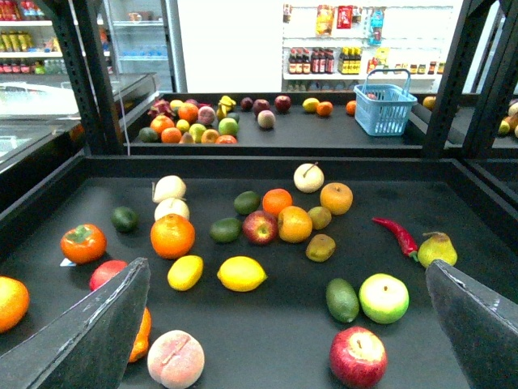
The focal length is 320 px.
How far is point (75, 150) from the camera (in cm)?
103.9
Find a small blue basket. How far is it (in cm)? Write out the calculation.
Pixel: (384, 115)
Edges: (356, 102), (416, 102)
Apparent size = 416 - 356 = 60 px
True size ~ 24.6 cm
Depth = focal length * true size / apparent size = 320 * 24.6 / 60 = 131.2 cm
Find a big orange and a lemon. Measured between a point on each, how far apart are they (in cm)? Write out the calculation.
Big orange: at (173, 234), depth ~ 68.7 cm
Lemon: at (241, 273), depth ~ 62.5 cm
Offset in the image plane ~ 16.3 cm
Depth offset = 68.7 - 62.5 = 6.2 cm
Distance = sqrt(offset in the image plane**2 + depth offset**2) = sqrt(16.3**2 + 6.2**2) = 17.4 cm
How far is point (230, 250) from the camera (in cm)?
75.3
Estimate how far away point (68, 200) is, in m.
0.951
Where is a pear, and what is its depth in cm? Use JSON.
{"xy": [438, 247], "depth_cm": 65.8}
